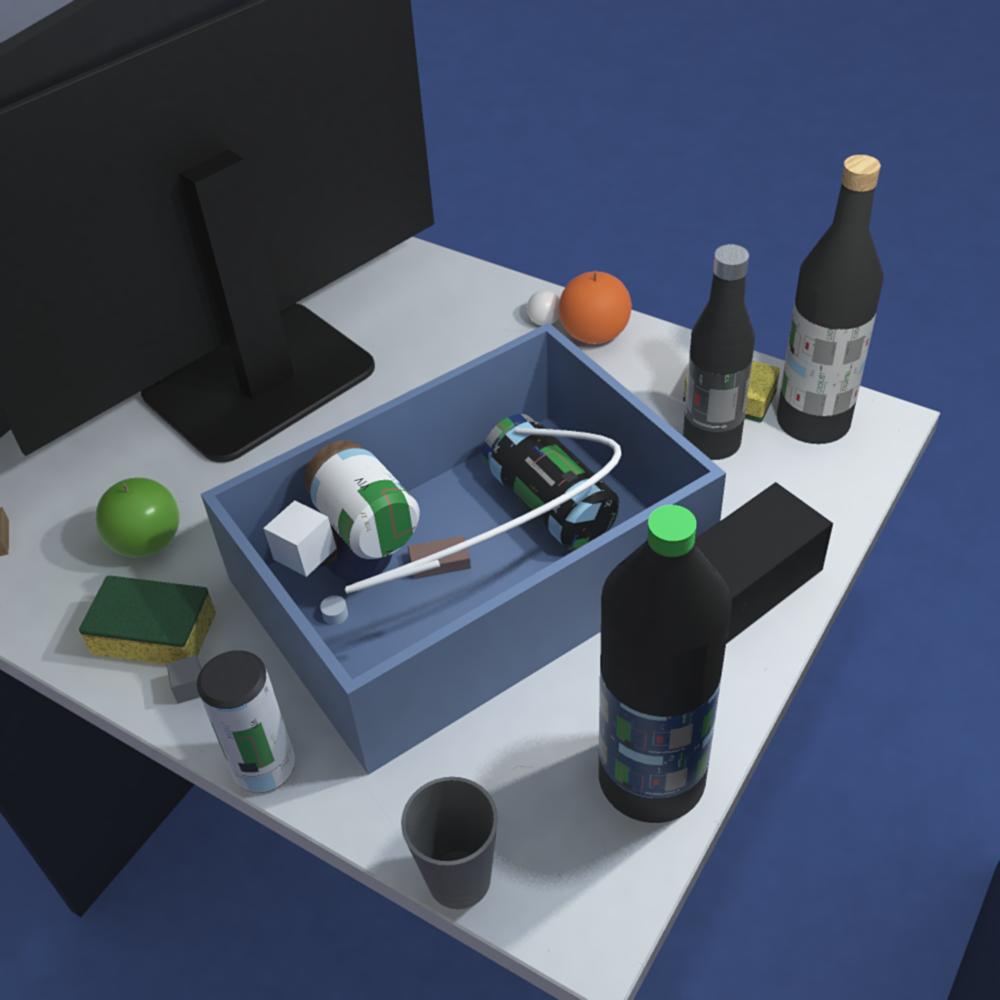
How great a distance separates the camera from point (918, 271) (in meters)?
2.692

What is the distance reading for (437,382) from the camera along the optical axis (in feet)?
3.811

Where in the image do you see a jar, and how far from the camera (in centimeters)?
(361,499), 103.9 centimeters

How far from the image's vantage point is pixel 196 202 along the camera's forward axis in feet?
3.755

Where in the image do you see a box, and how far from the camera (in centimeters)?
(766,552), 106.9 centimeters

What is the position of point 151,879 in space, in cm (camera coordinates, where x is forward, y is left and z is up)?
(181.4, 51.6, -56.2)

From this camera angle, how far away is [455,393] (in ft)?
3.875

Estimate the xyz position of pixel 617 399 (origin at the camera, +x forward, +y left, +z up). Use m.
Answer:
(1.147, -0.110, 0.094)

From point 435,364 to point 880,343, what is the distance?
1467 millimetres

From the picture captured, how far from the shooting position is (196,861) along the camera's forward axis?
6.005 ft

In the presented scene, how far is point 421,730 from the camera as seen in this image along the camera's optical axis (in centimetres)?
102.3

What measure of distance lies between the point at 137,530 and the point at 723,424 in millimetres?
570

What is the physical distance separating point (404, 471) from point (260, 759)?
0.345 metres

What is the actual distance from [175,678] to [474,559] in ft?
0.963

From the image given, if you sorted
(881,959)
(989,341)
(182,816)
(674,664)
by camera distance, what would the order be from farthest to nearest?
(989,341) > (182,816) > (881,959) > (674,664)

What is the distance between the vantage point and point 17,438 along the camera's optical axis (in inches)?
46.01

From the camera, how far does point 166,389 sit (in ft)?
4.398

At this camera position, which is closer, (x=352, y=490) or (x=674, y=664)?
(x=674, y=664)

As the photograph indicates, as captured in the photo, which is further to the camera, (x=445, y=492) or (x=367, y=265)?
(x=367, y=265)
